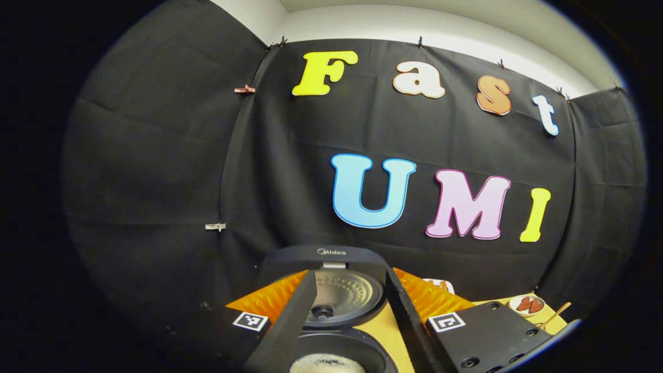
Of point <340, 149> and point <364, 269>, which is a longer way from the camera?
That would be point <340, 149>.
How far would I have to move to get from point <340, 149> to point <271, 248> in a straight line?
Somewhere around 23.6 inches.
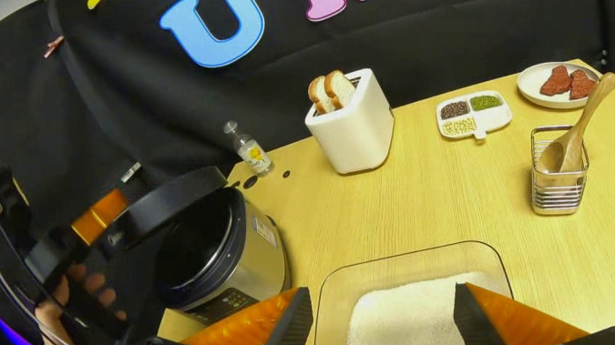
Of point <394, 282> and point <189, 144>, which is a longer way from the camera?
That would be point <189, 144>.
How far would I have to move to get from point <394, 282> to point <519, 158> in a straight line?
Somewhere around 12.1 inches.
